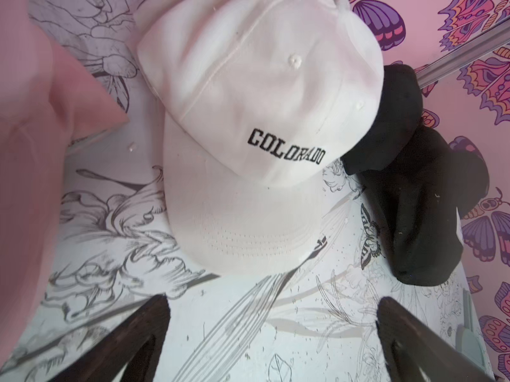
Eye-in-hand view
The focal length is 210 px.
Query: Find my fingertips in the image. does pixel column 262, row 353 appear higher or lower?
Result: lower
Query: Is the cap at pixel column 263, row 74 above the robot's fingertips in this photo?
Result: yes
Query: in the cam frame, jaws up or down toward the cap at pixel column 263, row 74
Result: up
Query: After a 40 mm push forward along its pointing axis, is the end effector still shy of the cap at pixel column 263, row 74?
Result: yes
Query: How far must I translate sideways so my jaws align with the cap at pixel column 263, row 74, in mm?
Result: left by 7 mm
